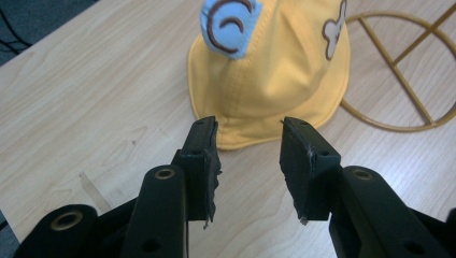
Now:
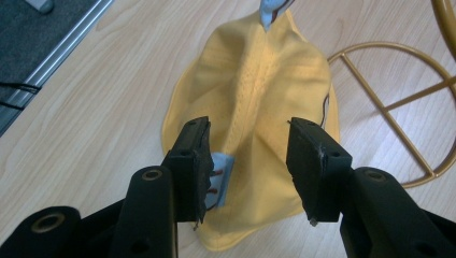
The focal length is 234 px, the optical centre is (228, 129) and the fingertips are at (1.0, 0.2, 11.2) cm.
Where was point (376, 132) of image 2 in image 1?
[383, 82]
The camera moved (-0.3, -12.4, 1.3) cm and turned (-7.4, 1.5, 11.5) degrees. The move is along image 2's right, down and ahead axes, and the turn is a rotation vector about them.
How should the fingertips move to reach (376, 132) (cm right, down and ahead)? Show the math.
In image 1: (383, 82)
Lens distortion: small
Corrected for the turn = (383, 82) rotated by (7.4, -1.5, -11.5) degrees = (365, 20)
Shift in y = 20 - 132 = -112 px
Pixels from centre = 20 - 129 = -109 px
Depth = (focal length * move down - pixels from centre * move ahead) / shift = (234 * (-12.4) - (-109) * 1.3) / (-112) = (-2901.6 - (-141.7)) / (-112) = -2759.9 / (-112) = 24.6 cm
Right of the camera ≈ 15.8 cm
Down from the camera ≈ 0.4 cm
From the fingertips = (right, down, depth) - fingertips = (15.8, 0.4, 24.6) - (1.0, 0.2, 11.2) = (14.8, 0.2, 13.4) cm
If I closed now, would that point be between the fingertips? no
